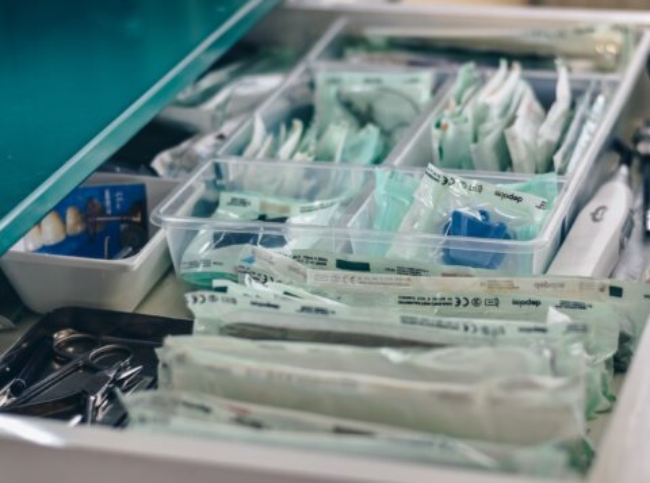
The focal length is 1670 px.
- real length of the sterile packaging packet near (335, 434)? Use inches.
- 9.3 inches
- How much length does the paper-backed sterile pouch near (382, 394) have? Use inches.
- 8.8 inches
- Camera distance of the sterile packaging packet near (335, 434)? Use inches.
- 34.3 inches
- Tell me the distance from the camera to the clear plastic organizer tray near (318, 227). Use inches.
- 42.4 inches
